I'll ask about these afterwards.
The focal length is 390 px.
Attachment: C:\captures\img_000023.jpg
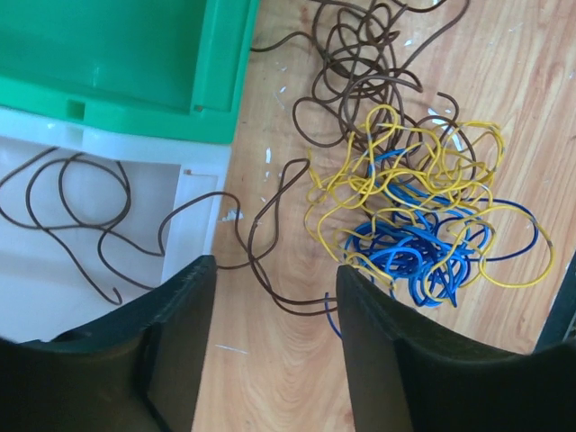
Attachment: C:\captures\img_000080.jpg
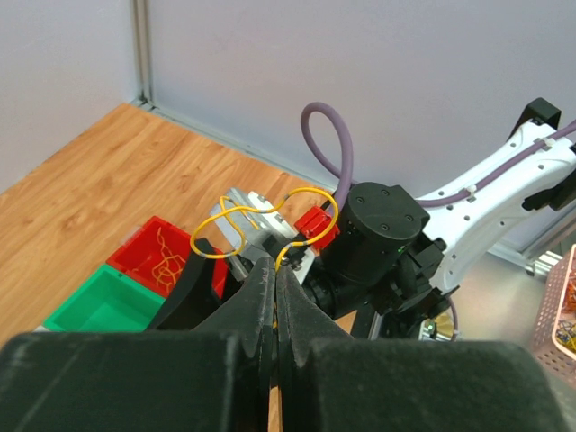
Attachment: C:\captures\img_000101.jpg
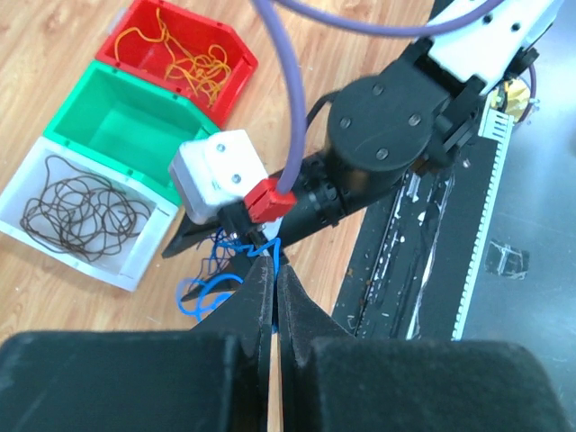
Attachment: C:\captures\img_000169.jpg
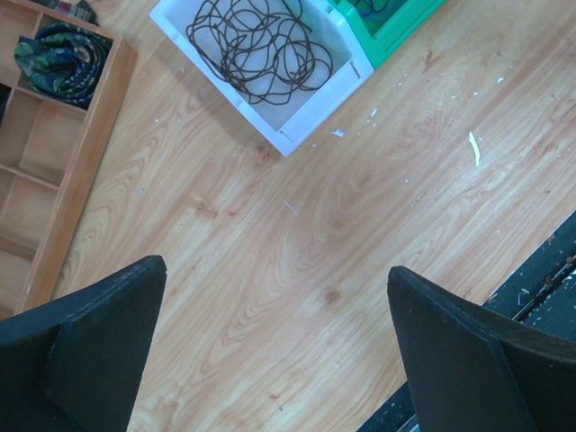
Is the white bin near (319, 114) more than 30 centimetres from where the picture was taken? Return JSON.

{"answer": true}

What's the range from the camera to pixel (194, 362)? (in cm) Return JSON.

{"answer_cm": 44.0}

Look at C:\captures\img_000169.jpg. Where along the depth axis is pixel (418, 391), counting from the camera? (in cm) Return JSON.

{"answer_cm": 11.5}

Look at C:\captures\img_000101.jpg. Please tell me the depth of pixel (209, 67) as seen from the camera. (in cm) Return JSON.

{"answer_cm": 57.6}

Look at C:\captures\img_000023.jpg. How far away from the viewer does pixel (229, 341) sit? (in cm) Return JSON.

{"answer_cm": 26.0}

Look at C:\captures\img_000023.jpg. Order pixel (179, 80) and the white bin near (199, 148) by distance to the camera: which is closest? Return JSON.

{"answer": "white bin near (199, 148)"}

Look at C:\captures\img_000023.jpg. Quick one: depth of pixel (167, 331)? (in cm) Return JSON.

{"answer_cm": 8.2}

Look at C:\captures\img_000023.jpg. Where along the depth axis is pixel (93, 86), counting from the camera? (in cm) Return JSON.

{"answer_cm": 20.8}

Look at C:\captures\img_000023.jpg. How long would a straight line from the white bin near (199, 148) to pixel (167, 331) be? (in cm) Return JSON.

{"answer_cm": 10.3}

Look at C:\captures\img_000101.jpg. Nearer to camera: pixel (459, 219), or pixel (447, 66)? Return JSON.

{"answer": "pixel (447, 66)"}

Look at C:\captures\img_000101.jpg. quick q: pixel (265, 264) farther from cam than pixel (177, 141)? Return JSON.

{"answer": false}

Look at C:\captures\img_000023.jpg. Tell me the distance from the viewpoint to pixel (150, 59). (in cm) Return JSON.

{"answer_cm": 20.8}

